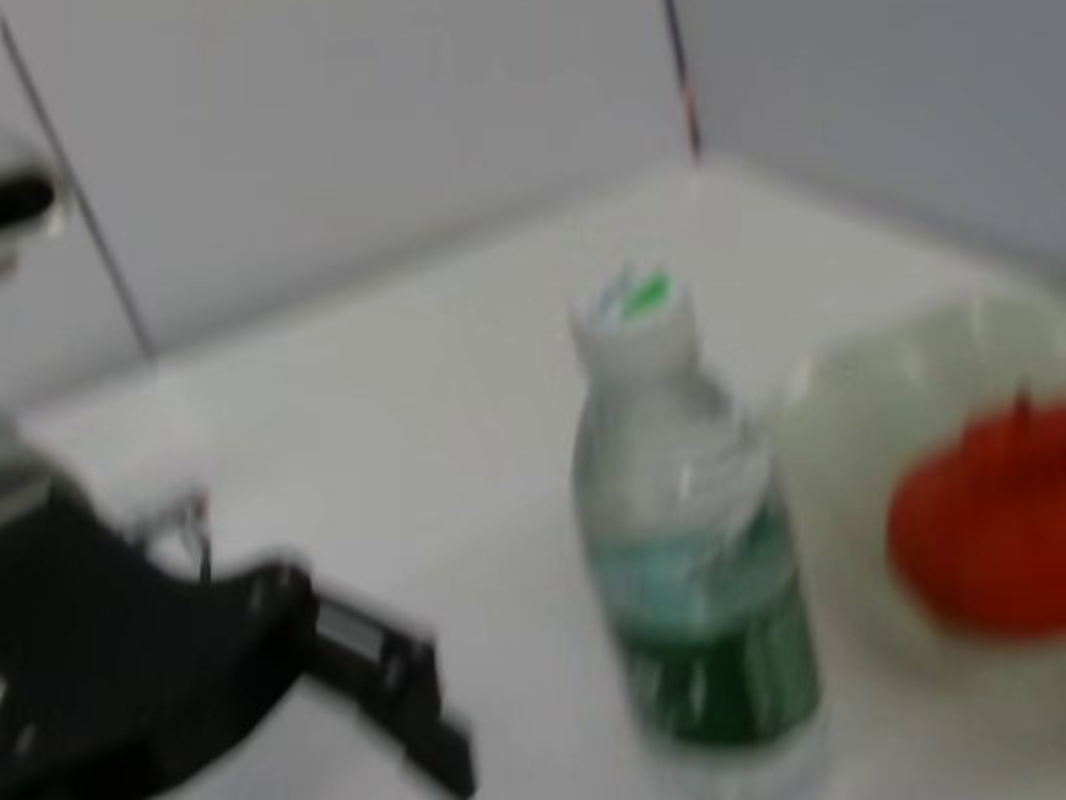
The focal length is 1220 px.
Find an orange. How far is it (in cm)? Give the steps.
Pixel: (985, 527)
Endpoints: (976, 418), (976, 636)
Span in the image = 636 - 418 = 218 px
Actual span ≈ 7.0 cm
Distance = focal length · actual span / span in the image = 1220 · 7.0 / 218 = 39.2 cm
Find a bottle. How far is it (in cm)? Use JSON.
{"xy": [690, 598], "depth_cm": 33.8}
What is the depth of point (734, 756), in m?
0.368
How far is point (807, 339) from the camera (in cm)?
59.0
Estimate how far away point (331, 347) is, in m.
0.712
